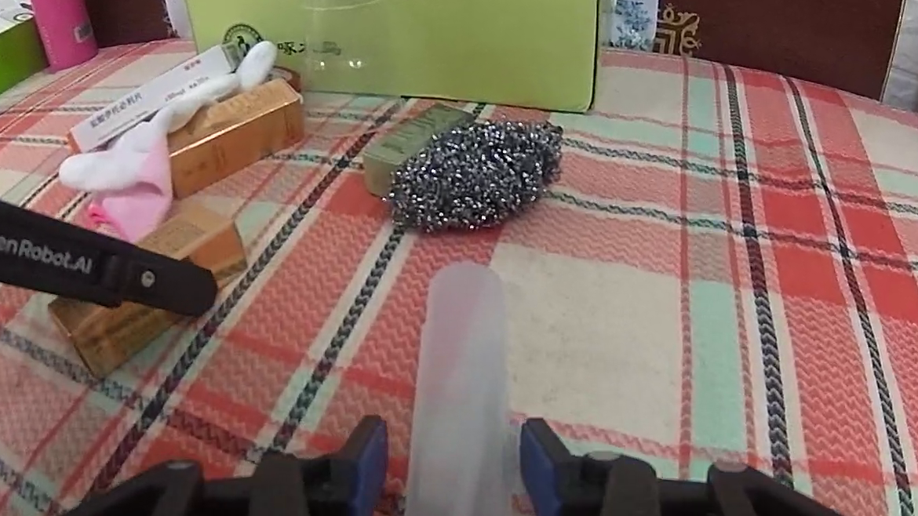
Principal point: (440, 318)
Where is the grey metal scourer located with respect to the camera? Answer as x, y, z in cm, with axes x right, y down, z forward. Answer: (1.1, -4.6, 23.5)
